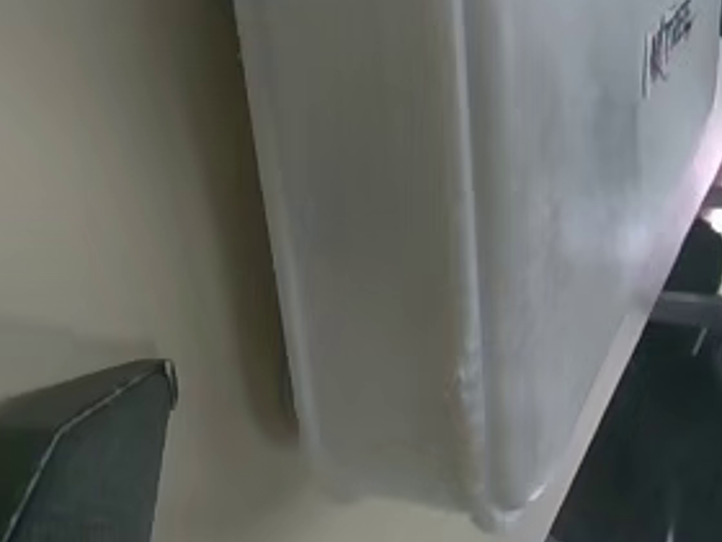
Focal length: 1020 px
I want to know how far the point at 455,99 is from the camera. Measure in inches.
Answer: 3.5
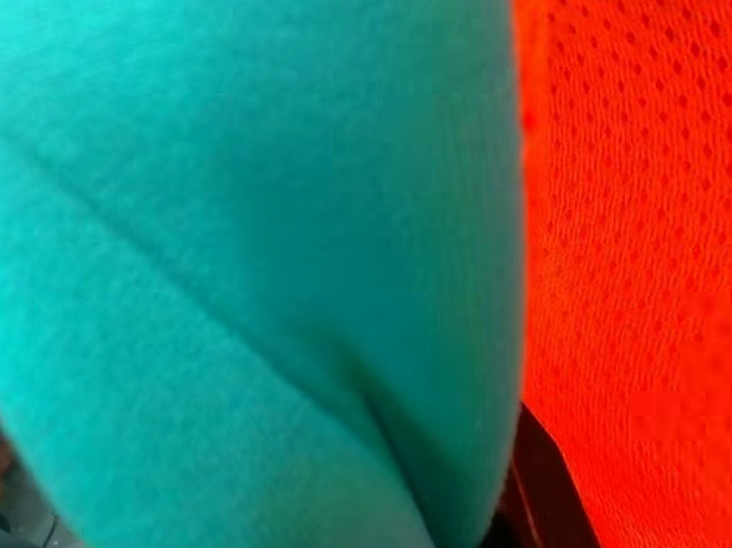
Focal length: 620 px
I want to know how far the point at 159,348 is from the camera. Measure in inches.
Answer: 2.0
